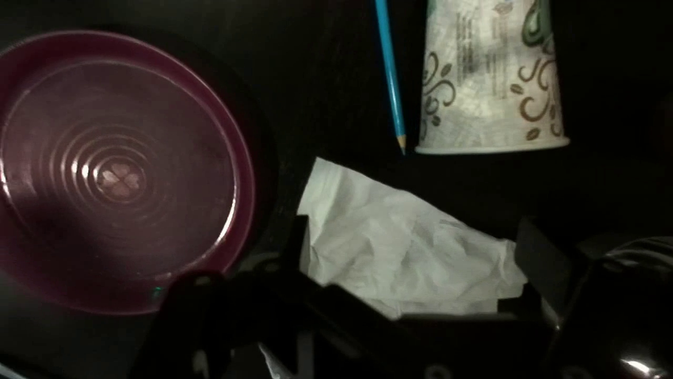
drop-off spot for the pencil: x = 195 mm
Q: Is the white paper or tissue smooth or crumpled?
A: It is crumpled.
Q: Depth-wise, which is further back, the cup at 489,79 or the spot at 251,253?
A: the spot at 251,253
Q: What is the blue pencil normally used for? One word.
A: Drawing
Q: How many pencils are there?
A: Just one
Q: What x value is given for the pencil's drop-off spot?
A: The x value given is 195 mm.
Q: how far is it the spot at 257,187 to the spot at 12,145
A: 16.2 cm
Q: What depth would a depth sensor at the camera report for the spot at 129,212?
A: 27.3 cm
